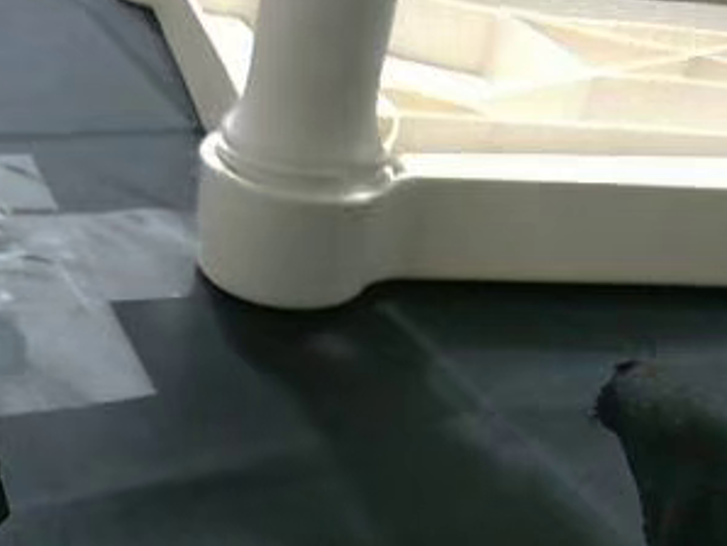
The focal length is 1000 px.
**Roughly how far is the spot at pixel [430, 359] from the spot at pixel [501, 332] in the actual scene? Roughly is fine. Don't use digits.**
three centimetres

**Need depth of the spot at pixel [386, 149] from the camera. Roughly is fine. Don't use digits.**
twenty-eight centimetres

**Tell me the distance from the viewpoint to the spot at pixel [389, 515]. Roughly is fine. Don't use digits.**
twenty centimetres

**How far does the camera sit from the spot at pixel [115, 276]? Roughly is fine. Don't use digits.**
twenty-six centimetres

**How far back from the lens is the spot at pixel [293, 220]? Roughly is fine. Don't use digits.**
twenty-six centimetres

**distance from camera to the spot at pixel [430, 359]? Roughly is fine. Don't use digits.**
twenty-five centimetres

**The spot at pixel [206, 269] — depth? Roughly is fine. Don't use digits.**
twenty-seven centimetres

**Check whether the distance from the camera to the spot at pixel [501, 332] is below 14 centimetres. Answer yes or no.**
no

